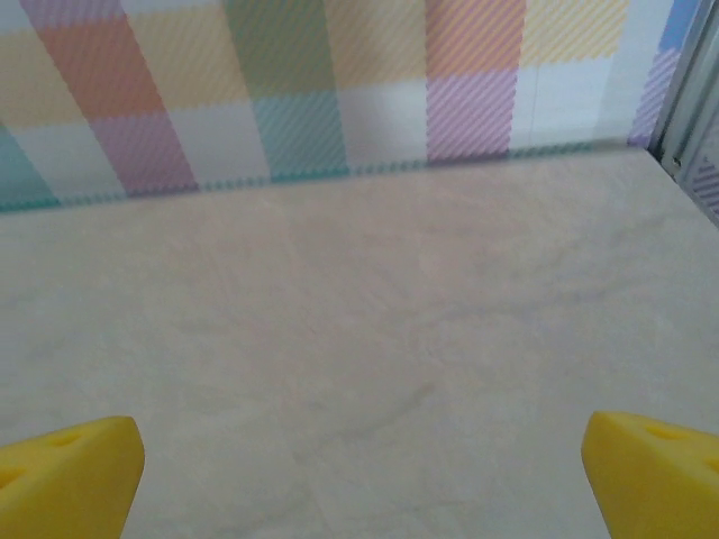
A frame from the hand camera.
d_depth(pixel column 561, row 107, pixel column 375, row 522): 219 millimeters.
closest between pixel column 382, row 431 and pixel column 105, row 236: Pixel column 382, row 431.
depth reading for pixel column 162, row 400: 297 millimeters.
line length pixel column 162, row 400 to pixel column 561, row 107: 451 millimeters.
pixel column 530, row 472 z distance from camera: 236 millimeters.
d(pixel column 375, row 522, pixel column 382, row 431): 50 millimeters.
